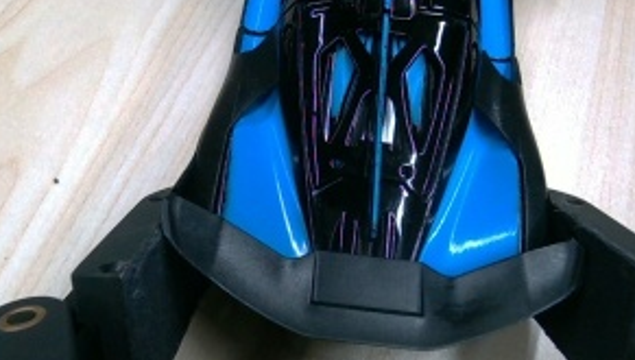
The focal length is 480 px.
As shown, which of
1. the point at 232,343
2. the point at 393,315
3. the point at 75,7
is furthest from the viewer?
the point at 75,7

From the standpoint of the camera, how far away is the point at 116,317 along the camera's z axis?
0.206 ft

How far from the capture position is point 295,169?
0.076 metres

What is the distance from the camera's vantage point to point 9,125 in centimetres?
12.0

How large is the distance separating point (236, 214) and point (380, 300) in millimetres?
25

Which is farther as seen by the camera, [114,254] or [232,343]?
[232,343]

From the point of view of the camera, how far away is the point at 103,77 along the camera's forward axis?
0.127 m

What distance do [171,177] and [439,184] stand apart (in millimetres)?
68

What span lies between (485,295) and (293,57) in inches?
1.96

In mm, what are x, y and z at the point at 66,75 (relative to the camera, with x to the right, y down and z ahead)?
(-67, -28, 127)

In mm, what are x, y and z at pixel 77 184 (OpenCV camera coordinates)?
(-58, 1, 113)

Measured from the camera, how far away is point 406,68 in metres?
0.080

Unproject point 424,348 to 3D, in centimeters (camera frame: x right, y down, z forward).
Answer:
(1.4, 2.3, 6.3)

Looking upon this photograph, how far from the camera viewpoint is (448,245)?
0.071 metres

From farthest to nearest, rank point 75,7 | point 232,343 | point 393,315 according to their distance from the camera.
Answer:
point 75,7 → point 232,343 → point 393,315

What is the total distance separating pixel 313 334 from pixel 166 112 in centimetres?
8.0

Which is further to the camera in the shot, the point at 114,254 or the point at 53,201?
the point at 53,201

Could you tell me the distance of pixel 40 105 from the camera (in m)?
0.123

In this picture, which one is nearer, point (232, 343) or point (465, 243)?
point (465, 243)

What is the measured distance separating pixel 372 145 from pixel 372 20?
23mm

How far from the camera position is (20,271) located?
104 millimetres

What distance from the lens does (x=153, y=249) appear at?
0.229 ft
